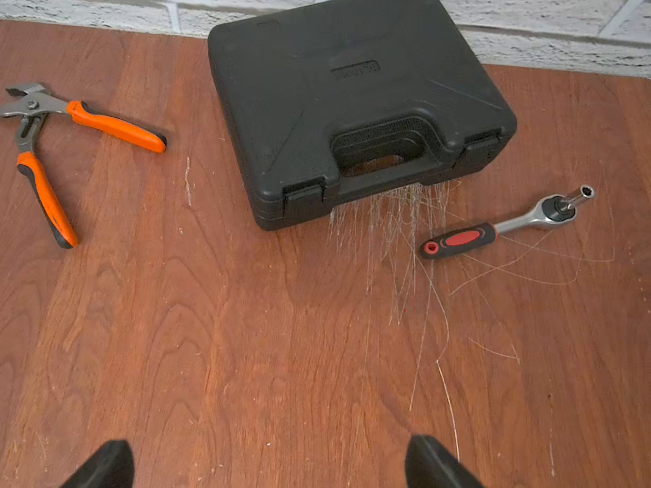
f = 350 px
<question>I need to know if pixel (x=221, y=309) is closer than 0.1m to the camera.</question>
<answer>no</answer>
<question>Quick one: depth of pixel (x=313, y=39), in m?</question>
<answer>It's 0.331m away.</answer>
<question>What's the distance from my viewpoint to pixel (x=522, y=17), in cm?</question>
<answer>Roughly 45.3cm from the viewpoint.</answer>
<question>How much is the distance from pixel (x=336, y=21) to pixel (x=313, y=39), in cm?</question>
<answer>Best guess: 3.2cm.</answer>
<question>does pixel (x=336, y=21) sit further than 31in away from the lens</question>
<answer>no</answer>
